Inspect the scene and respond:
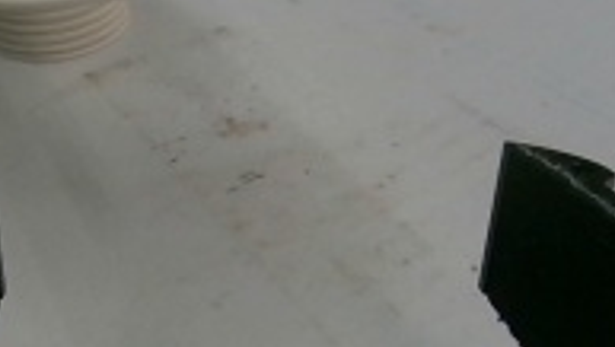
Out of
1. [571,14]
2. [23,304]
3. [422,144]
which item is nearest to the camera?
[23,304]

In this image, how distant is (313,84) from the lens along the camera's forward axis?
1.010 ft

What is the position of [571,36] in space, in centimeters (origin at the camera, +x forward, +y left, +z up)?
(34.9, -11.9, 6.2)

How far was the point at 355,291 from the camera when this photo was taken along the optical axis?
22.0cm

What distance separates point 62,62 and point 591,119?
0.225 meters

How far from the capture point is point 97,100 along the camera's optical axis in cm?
28.9

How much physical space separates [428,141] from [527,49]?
0.088m

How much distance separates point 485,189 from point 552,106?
0.064 m

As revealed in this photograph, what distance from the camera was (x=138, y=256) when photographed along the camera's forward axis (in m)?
0.224

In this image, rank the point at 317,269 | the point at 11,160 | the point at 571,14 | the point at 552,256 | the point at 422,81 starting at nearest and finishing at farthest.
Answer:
the point at 552,256 → the point at 317,269 → the point at 11,160 → the point at 422,81 → the point at 571,14

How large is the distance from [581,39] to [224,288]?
22.0 centimetres

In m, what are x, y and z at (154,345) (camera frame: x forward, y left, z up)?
(0.198, 0.045, -0.051)

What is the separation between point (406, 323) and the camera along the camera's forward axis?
0.213 metres

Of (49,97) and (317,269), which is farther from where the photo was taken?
(49,97)

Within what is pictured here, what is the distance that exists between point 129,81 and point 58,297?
123 mm

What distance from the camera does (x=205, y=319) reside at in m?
0.206

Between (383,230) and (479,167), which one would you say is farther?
(479,167)

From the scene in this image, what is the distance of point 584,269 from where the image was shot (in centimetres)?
9.5

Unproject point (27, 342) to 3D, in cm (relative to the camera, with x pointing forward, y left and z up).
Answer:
(19.4, 8.3, -5.0)

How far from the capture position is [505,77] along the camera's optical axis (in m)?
0.318

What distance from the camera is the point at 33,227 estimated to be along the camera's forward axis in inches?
9.02

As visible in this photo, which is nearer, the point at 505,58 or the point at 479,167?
the point at 479,167

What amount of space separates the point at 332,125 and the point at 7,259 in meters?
0.136
